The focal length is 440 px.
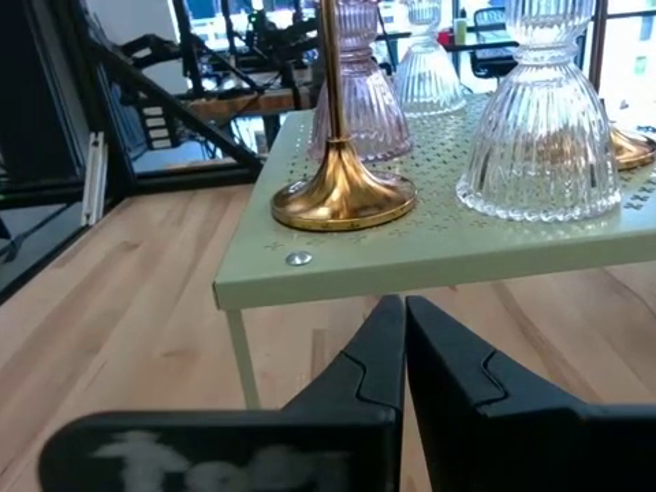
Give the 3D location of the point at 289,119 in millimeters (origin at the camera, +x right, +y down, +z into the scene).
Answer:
(-34, -112, 401)

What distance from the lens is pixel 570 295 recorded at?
366mm

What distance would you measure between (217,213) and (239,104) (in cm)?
114.7

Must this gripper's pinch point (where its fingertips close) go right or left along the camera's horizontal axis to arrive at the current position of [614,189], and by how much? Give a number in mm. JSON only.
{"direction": "right", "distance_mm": 91}

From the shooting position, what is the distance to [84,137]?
719 mm

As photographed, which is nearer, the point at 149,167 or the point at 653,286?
the point at 653,286

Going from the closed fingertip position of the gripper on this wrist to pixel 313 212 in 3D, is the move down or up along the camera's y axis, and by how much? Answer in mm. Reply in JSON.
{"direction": "up", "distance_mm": 32}

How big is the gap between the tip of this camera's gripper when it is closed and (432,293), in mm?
304

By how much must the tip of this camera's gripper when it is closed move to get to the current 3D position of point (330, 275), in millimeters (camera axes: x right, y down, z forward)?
(-20, -9, 46)

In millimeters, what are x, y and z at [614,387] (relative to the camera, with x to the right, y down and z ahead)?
(187, 93, 272)

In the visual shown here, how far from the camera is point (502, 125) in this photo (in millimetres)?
169

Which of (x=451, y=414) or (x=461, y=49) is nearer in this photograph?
(x=451, y=414)

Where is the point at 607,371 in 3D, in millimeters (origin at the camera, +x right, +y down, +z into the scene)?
(191, 86, 285)

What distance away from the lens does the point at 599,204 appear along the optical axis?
0.16 m

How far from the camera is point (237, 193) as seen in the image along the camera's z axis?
2.351ft

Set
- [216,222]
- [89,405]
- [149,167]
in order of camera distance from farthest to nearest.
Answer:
[149,167] → [216,222] → [89,405]

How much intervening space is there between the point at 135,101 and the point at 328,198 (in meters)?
0.66

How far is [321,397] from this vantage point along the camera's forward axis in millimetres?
61

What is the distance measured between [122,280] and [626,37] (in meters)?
4.24

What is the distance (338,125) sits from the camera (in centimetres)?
18.8

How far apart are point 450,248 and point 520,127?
0.181ft

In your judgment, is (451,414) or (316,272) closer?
(451,414)

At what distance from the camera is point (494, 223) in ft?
0.55

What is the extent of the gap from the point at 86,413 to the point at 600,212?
343 mm

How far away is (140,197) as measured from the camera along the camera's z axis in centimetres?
75.2

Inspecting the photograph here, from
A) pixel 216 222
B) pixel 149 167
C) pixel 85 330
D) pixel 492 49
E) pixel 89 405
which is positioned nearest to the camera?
pixel 89 405

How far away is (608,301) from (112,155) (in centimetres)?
70.8
